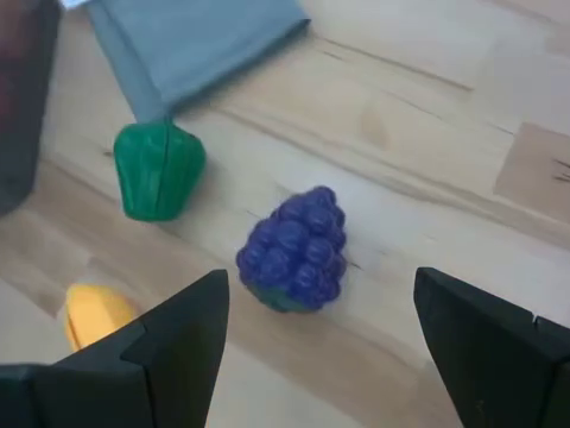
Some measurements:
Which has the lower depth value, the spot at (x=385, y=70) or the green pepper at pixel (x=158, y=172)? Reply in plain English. When the spot at (x=385, y=70) and the green pepper at pixel (x=158, y=172) are compared by distance to the camera, the closer is the green pepper at pixel (x=158, y=172).
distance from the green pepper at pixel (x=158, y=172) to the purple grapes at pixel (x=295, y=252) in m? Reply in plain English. Going straight from the green pepper at pixel (x=158, y=172) to the purple grapes at pixel (x=295, y=252) covers 0.083 metres.
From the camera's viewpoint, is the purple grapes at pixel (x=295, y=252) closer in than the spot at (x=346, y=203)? yes
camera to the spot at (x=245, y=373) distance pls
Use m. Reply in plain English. The range from the camera to the spot at (x=245, y=373) is 0.199 metres.
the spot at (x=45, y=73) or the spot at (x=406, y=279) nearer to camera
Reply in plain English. Of the spot at (x=45, y=73) and the spot at (x=406, y=279), the lower depth value goes to the spot at (x=406, y=279).
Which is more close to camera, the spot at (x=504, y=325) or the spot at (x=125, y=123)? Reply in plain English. Between the spot at (x=504, y=325) and the spot at (x=125, y=123), the lens is nearest to the spot at (x=504, y=325).
